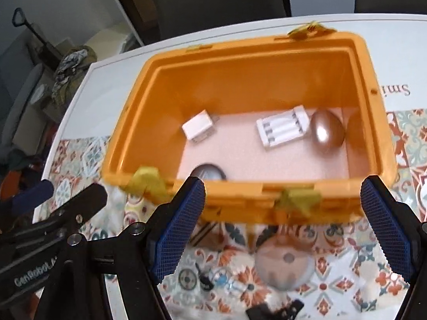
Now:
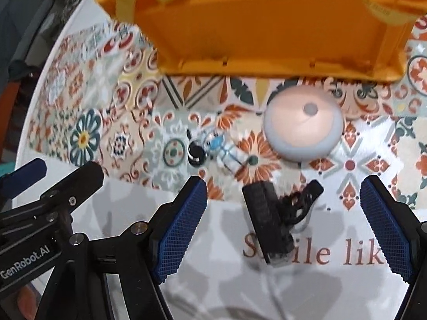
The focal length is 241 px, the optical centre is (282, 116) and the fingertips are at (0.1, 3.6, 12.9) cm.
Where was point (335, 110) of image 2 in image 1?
[307, 256]
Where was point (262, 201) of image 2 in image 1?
[261, 318]
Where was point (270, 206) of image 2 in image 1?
[266, 317]
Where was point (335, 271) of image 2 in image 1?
out of view
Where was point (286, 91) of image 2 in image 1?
[270, 241]
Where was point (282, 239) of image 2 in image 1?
out of view
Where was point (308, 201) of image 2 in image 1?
[294, 313]
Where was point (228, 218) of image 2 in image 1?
out of view
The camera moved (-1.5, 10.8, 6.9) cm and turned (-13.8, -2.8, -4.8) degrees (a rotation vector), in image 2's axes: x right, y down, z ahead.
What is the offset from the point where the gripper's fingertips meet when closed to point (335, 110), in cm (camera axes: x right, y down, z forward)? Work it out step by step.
Match in image 1: (307, 256)
Lens distortion: too large to triangulate
Depth ≈ 20.8 cm
Right of the camera = (x - centre x) · depth / focal length = (335 - 282) · 20.8 / 241 = 4.6 cm
Down from the camera = (y - centre y) · depth / focal length = (110 - 116) · 20.8 / 241 = -0.5 cm
Offset = (right, down, depth) - fingertips = (4.6, -0.5, 20.8) - (0.1, 3.6, 12.9) = (4.5, -4.1, 7.9) cm
Would closing now pinch that exact spot? no
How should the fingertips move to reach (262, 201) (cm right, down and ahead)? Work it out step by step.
Match in image 1: (261, 318)
Lens distortion: too large to triangulate
Depth ≈ 18.7 cm
Right of the camera ≈ -1.6 cm
Down from the camera ≈ 6.9 cm
Offset = (right, down, depth) - fingertips = (-1.6, 6.9, 18.7) - (0.1, 3.6, 12.9) = (-1.7, 3.3, 5.8) cm
Would closing now pinch that exact spot? no
